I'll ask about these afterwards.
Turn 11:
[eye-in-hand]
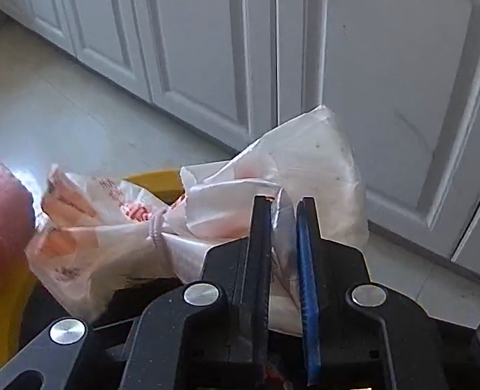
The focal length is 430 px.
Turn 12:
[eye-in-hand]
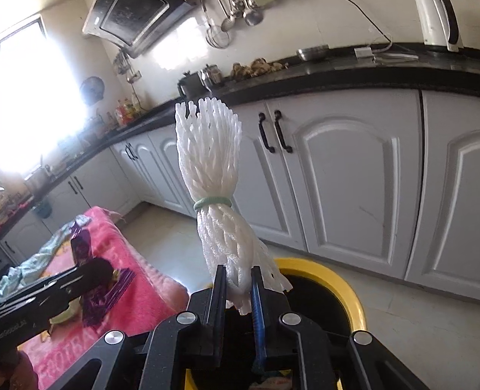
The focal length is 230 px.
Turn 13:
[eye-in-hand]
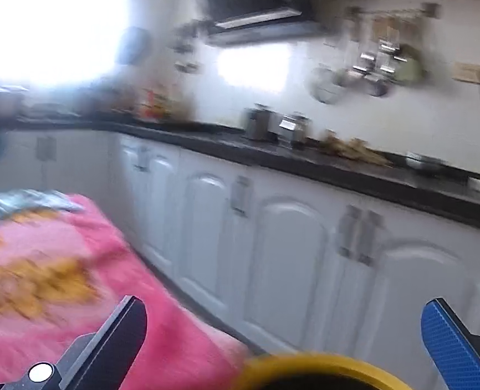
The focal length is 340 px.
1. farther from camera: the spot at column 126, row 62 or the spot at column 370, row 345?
The spot at column 126, row 62.
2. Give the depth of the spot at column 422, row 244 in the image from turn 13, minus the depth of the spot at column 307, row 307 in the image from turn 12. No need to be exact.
290 mm.
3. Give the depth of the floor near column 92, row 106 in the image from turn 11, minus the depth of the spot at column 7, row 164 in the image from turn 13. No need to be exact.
-271 mm.
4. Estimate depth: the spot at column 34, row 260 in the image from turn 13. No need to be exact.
Around 504 mm.
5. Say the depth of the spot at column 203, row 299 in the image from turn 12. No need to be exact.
Around 91 mm.
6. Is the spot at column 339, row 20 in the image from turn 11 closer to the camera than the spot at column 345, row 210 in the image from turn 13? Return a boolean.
True
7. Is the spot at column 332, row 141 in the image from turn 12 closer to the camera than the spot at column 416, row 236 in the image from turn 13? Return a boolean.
True
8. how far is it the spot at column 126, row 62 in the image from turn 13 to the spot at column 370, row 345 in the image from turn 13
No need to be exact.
Around 2440 mm.
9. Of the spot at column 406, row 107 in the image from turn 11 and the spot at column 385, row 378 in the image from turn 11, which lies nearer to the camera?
The spot at column 385, row 378 in the image from turn 11.
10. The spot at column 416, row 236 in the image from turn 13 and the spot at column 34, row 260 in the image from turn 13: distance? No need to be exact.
Around 752 mm.
